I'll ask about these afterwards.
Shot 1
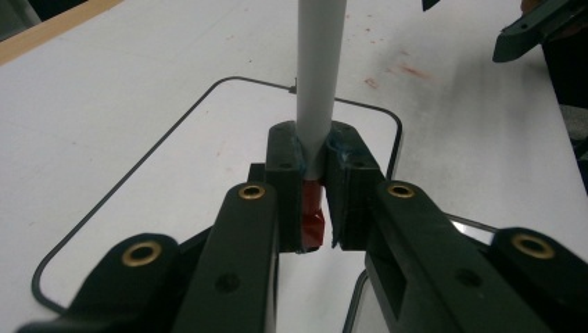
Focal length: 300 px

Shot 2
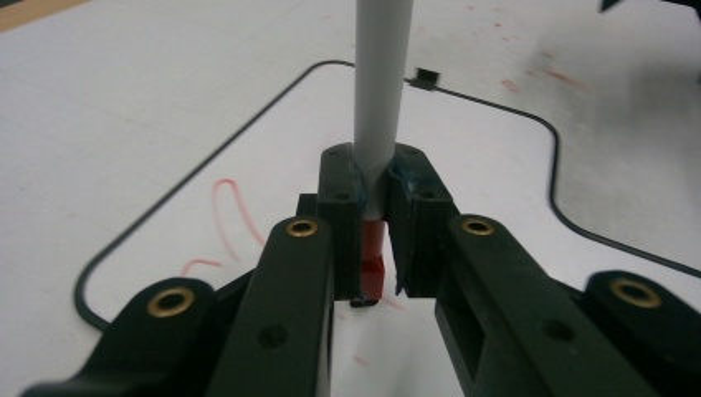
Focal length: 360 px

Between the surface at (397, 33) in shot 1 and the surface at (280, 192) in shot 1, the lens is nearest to the surface at (280, 192) in shot 1.
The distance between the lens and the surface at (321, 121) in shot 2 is 20.3 cm.
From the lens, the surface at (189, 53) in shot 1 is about 30.6 cm away.
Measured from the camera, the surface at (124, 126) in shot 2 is 19.7 cm away.
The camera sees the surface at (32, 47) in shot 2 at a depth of 24.8 cm.
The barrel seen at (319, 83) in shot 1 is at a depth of 9.0 cm.
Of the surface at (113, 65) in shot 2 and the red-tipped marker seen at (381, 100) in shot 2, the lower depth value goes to the red-tipped marker seen at (381, 100) in shot 2.
